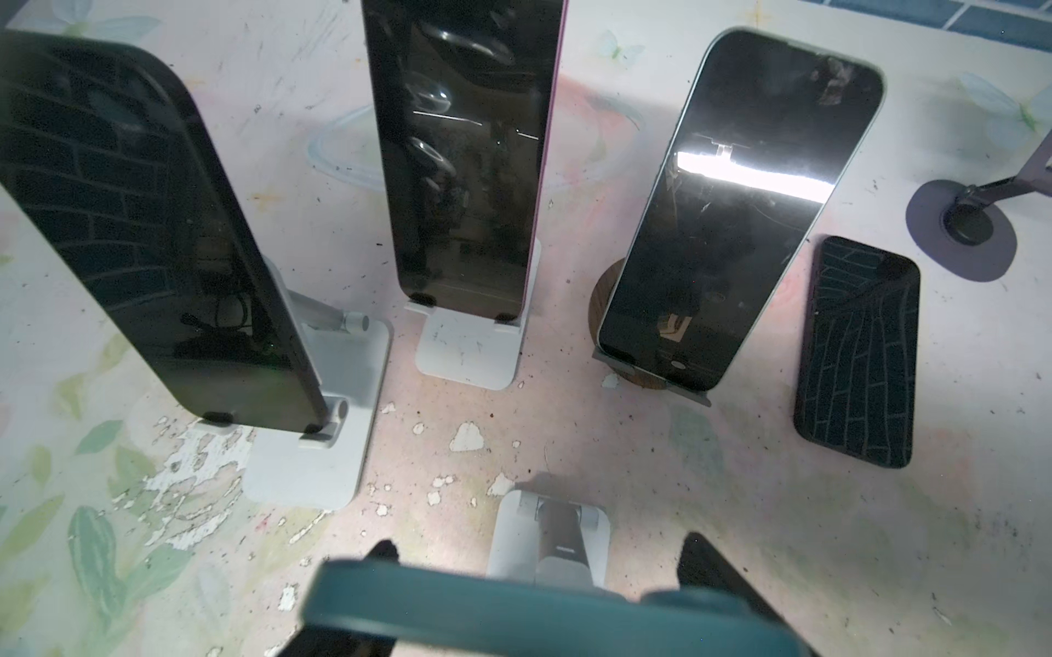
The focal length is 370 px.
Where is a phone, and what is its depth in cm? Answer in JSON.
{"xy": [783, 103], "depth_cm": 15.5}
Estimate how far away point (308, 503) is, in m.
0.22
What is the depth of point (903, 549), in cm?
22.7
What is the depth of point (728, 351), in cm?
19.9
